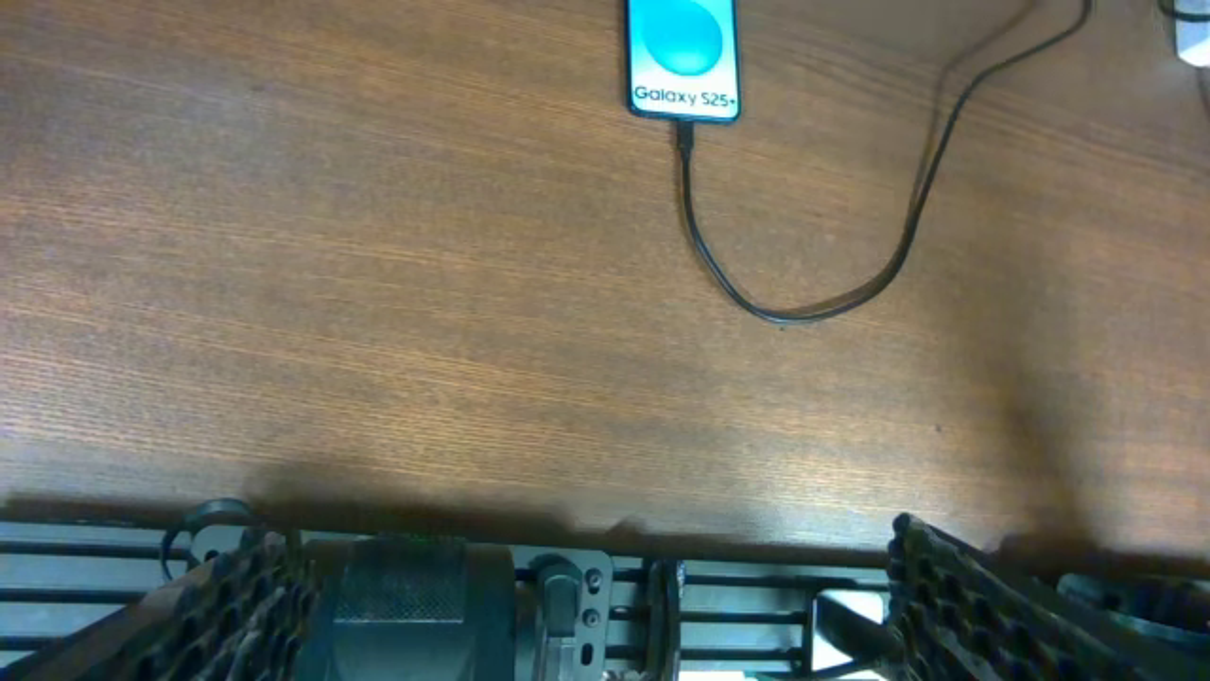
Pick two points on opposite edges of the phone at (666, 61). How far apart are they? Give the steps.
True size: about 7.5 cm
Edge pixels: (628, 61), (738, 61)
Size in the image = 738 - 628 = 110 px
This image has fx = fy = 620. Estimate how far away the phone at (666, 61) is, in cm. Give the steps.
Distance = focal length * true size / size in the image = 620 * 7.5 / 110 = 42.3 cm
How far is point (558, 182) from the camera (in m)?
0.37
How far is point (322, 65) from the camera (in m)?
0.35
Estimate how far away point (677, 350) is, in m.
0.38
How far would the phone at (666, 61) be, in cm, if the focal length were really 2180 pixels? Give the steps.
Distance = focal length * true size / size in the image = 2180 * 7.5 / 110 = 148.6 cm
